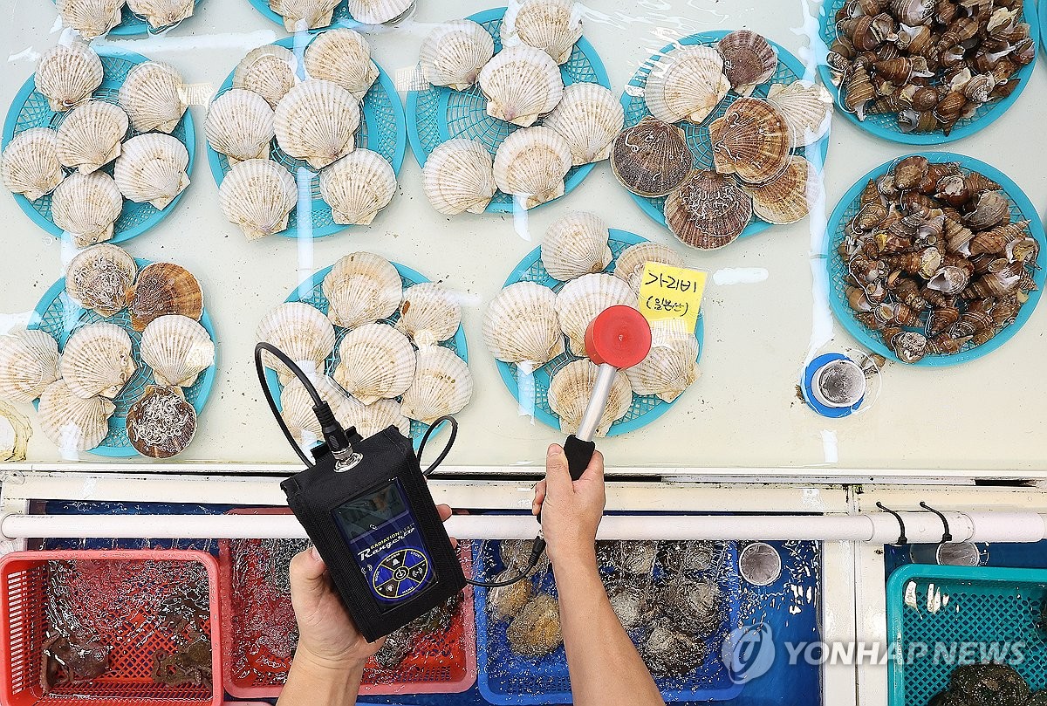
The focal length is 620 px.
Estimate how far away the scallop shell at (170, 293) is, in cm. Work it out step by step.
Edge pixels: (129, 304), (203, 304)
Real size ≈ 13.3 cm
Size in the image = 203 - 129 = 74 px
Depth = focal length × real size / size in the image = 620 × 13.3 / 74 = 111.4 cm
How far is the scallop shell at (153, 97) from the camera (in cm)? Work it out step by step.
Edge pixels: (149, 61), (149, 132)
Real size ≈ 12.9 cm
Size in the image = 132 - 61 = 71 px
Depth = focal length × real size / size in the image = 620 × 12.9 / 71 = 112.6 cm
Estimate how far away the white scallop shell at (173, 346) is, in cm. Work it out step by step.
Edge pixels: (140, 351), (214, 351)
Real size ≈ 13.2 cm
Size in the image = 214 - 140 = 74 px
Depth = focal length × real size / size in the image = 620 × 13.2 / 74 = 110.6 cm
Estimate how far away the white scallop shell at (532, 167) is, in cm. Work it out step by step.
Edge pixels: (531, 126), (531, 208)
Real size ≈ 14.3 cm
Size in the image = 208 - 126 = 82 px
Depth = focal length × real size / size in the image = 620 × 14.3 / 82 = 108.1 cm
